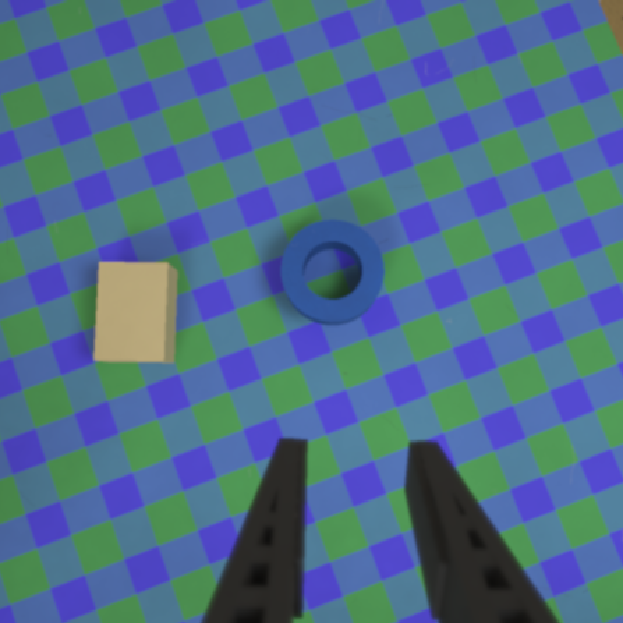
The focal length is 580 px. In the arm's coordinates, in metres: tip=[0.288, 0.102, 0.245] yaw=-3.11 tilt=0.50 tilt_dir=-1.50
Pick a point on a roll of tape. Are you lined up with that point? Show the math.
Roll of tape: at (340, 241)
Where the gripper would land: (334, 417)
Offset right in the image ≈ 0.001 m
Offset up in the image ≈ 0.094 m
Image right, in the arm's axes = (cos(yaw), sin(yaw)) = (cos(-3.11), sin(-3.11)) = (-1.000, -0.032)
Image up, in the arm's axes = (-sin(yaw), cos(yaw)) = (0.032, -1.000)
Move = offset right × image right + offset up × image up = 0.001 × (-1.000, -0.032) + 0.094 × (0.032, -1.000) = (0.002, -0.094) m
New position = tip + move = (0.288, 0.102) + (0.002, -0.094) = (0.290, 0.008) m
Distance to move = √(0.002² + (-0.094)²) = 0.094 m
Lined up (within 0.02 m)? 0.094 ≥ 0.02, so no
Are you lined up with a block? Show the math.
Block: at (135, 312)
Where the gripper would land: (334, 417)
Offset right in the image ≈ -0.106 m
Offset up in the image ≈ 0.053 m
Image right, in the arm's axes = (cos(yaw), sin(yaw)) = (cos(-3.11), sin(-3.11)) = (-1.000, -0.032)
Image up, in the arm's axes = (-sin(yaw), cos(yaw)) = (0.032, -1.000)
Move = offset right × image right + offset up × image up = -0.106 × (-1.000, -0.032) + 0.053 × (0.032, -1.000) = (0.108, -0.050) m
New position = tip + move = (0.288, 0.102) + (0.108, -0.050) = (0.396, 0.052) m
Distance to move = √(0.108² + (-0.050)²) = 0.119 m
Lined up (within 0.02 m)? 0.119 ≥ 0.02, so no
